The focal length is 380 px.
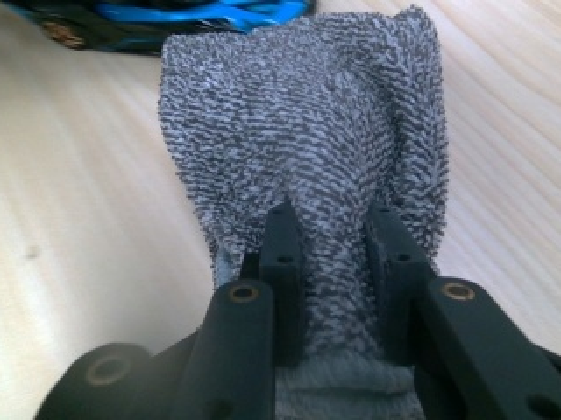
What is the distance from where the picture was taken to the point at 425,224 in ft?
0.318

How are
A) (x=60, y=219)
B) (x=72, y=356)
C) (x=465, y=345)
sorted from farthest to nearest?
1. (x=60, y=219)
2. (x=72, y=356)
3. (x=465, y=345)

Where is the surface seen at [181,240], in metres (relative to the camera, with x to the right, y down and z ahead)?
(-0.042, 0.013, 0.164)

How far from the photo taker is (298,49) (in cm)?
11.3

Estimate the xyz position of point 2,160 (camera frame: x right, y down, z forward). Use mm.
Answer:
(-136, -25, 191)

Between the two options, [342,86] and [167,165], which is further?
[167,165]

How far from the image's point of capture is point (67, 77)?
7.96 inches

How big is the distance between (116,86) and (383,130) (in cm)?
15.2

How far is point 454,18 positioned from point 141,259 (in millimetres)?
183

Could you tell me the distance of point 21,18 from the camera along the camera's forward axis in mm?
222

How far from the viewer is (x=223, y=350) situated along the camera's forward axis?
55 mm

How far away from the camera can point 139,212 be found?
0.563ft

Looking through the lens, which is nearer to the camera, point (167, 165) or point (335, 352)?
point (335, 352)

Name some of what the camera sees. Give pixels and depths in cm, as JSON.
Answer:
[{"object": "car", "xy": [190, 20], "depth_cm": 17.1}]

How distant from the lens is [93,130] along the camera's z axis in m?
0.189

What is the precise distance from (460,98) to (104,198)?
166 mm

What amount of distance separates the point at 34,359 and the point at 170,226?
0.075 meters

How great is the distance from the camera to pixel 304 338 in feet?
0.254
